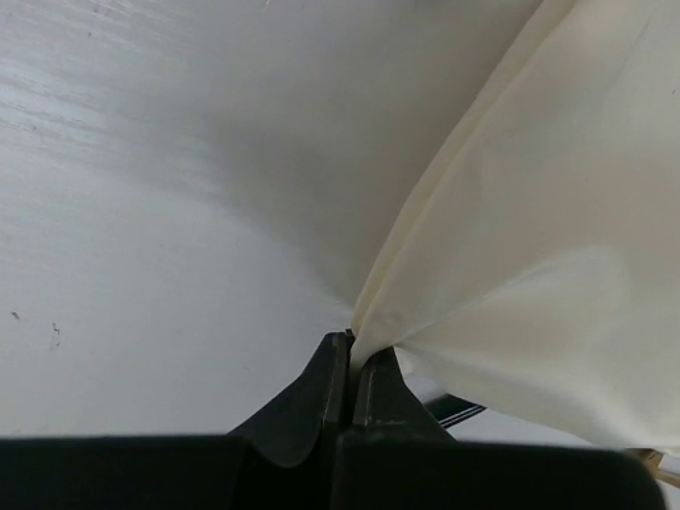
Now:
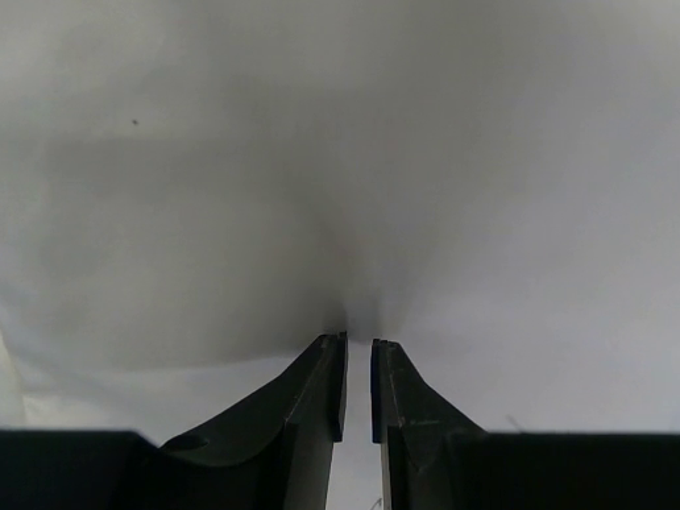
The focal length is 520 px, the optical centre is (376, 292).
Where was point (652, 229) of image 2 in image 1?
out of view
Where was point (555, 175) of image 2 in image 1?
out of view
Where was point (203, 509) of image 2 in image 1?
on the gripper
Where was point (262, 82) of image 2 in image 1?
out of view
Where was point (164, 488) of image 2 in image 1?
on the gripper
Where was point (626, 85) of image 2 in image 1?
out of view
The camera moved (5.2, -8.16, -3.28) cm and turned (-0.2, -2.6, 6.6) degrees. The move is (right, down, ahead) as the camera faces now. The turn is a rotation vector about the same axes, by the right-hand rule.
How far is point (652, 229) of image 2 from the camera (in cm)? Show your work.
Same point in image 1: out of view, so can't triangulate
Depth ~ 15.9 cm
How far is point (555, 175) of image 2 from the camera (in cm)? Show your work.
Same point in image 1: out of view, so can't triangulate
Depth ~ 13.9 cm
